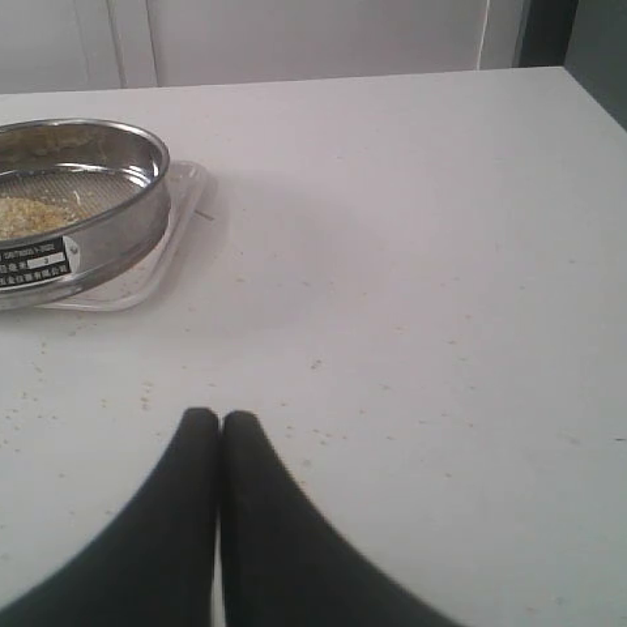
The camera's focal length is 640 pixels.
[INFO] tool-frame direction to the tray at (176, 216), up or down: down
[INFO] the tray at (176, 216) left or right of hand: left
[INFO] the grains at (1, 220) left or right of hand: left
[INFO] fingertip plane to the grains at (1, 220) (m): 0.34
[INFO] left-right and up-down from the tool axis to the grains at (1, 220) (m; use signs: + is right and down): [-0.15, 0.04]
